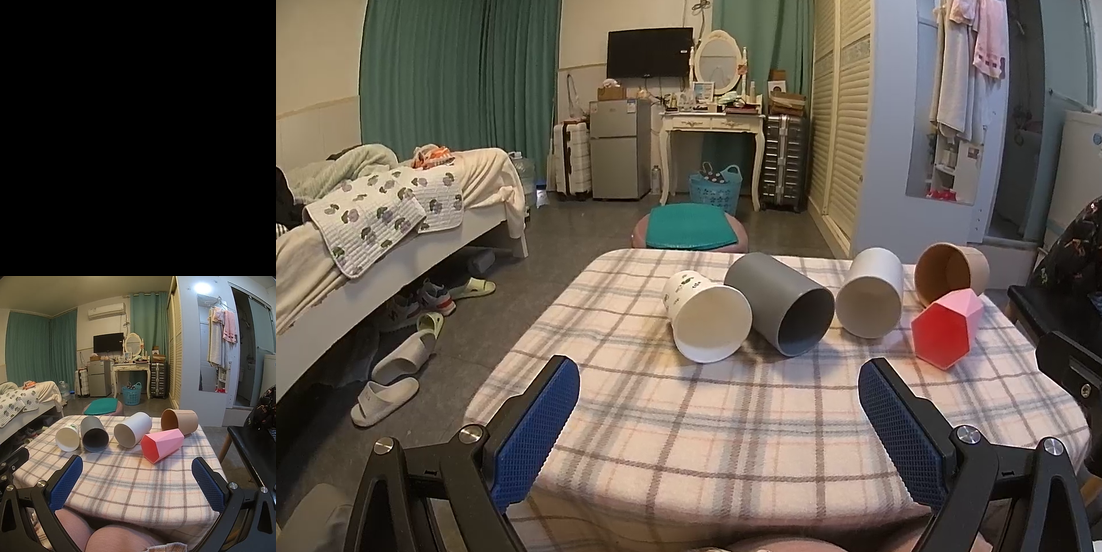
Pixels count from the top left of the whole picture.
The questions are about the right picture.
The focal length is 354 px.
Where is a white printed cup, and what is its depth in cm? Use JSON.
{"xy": [708, 316], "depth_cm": 29.3}
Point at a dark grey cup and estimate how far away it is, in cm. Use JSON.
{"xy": [782, 310], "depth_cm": 28.7}
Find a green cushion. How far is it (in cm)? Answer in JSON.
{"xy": [691, 226], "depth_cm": 77.2}
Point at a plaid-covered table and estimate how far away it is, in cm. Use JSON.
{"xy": [731, 431], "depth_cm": 23.4}
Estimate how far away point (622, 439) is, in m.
0.222
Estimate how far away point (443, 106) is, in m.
2.280
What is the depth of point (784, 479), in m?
0.194
